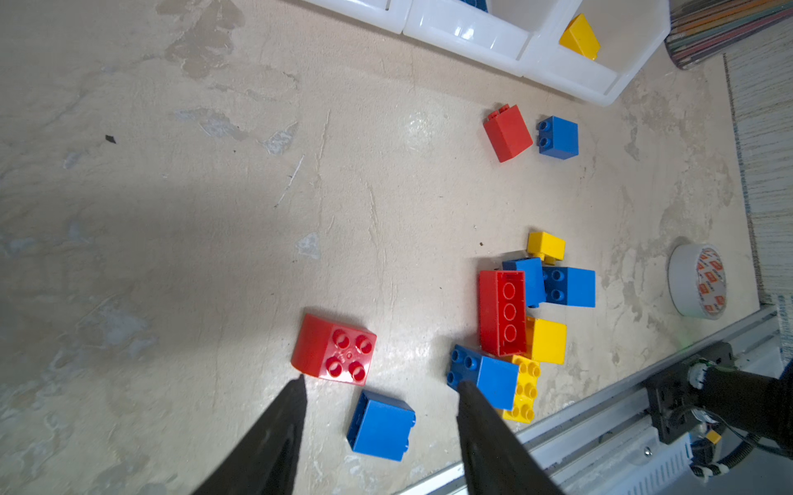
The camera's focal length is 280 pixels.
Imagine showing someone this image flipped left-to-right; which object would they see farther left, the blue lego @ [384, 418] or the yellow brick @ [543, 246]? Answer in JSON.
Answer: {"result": "the yellow brick"}
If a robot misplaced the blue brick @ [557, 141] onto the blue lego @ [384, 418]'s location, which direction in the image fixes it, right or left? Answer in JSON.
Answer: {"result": "right"}
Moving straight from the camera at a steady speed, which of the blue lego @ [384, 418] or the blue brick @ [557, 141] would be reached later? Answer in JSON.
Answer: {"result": "the blue brick"}
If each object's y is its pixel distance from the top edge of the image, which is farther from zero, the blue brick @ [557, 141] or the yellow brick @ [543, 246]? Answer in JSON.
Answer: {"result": "the yellow brick"}
